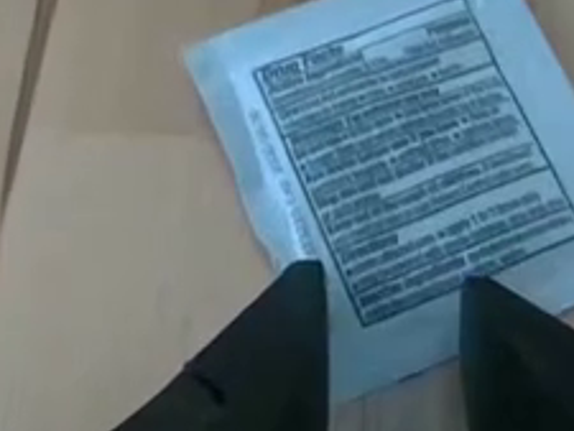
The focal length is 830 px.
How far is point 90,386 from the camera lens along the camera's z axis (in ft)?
0.364

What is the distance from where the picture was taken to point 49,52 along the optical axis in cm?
13.1

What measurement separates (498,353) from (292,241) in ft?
0.124

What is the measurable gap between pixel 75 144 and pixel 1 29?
26 mm

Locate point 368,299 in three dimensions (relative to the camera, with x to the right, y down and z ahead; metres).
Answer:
(0.011, 0.011, 0.113)

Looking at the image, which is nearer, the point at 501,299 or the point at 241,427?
the point at 241,427

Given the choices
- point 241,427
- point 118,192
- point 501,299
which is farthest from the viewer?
point 118,192

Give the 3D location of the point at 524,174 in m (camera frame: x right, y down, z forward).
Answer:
(0.034, -0.006, 0.118)

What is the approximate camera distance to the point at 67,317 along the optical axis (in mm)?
115

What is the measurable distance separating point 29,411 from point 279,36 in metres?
0.065

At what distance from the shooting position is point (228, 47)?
12.9 cm

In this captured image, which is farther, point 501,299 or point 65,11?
point 65,11

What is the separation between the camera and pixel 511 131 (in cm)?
12.1

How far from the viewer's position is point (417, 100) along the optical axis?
0.123 meters

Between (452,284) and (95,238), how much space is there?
0.165ft

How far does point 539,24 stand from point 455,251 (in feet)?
0.135

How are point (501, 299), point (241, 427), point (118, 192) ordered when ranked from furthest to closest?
point (118, 192)
point (501, 299)
point (241, 427)

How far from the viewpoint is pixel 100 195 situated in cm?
12.1

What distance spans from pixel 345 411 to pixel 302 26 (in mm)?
60

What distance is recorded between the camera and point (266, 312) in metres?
0.094

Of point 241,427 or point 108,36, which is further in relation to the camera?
point 108,36

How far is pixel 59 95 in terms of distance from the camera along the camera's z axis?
128mm

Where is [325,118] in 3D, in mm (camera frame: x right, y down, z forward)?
(6, -15, 123)
